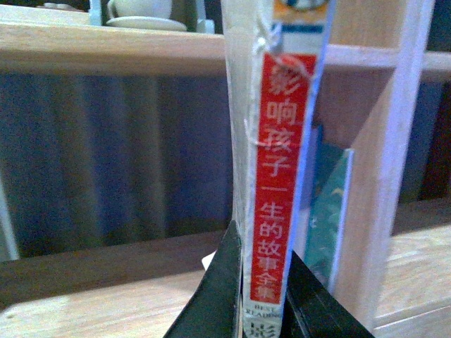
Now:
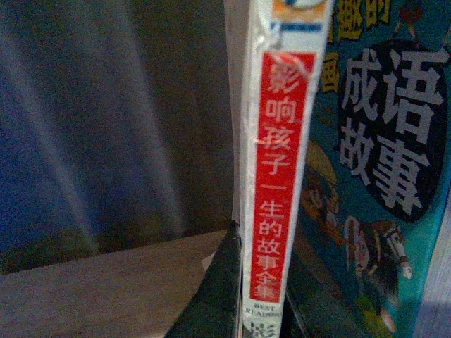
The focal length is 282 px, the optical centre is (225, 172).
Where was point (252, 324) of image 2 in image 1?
moved
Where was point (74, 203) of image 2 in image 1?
[143, 206]
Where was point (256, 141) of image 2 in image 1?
moved
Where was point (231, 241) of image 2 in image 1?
on the gripper
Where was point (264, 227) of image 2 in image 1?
moved
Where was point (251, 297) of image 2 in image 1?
moved
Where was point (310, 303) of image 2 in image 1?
on the gripper
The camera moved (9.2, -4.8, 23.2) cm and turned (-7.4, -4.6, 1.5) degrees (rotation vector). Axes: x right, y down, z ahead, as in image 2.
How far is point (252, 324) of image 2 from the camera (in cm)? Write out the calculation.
In image 1: it moved, so can't triangulate
Depth by eye: about 6.9 cm
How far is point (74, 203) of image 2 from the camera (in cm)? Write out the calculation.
In image 1: (143, 206)
Lens distortion: small
Corrected for the turn = (143, 206) rotated by (7.4, 4.6, -1.5) degrees = (168, 171)
Shift in x = 168 - 74 = 94 px
Pixels from centre = 168 - 225 = -57 px
Depth = (focal length * move right - pixels from centre * move ahead) / shift = (282 * 9.2 - (-57) * 23.2) / 94 = (2594.4 - (-1322.4)) / 94 = 3916.8 / 94 = 41.7 cm
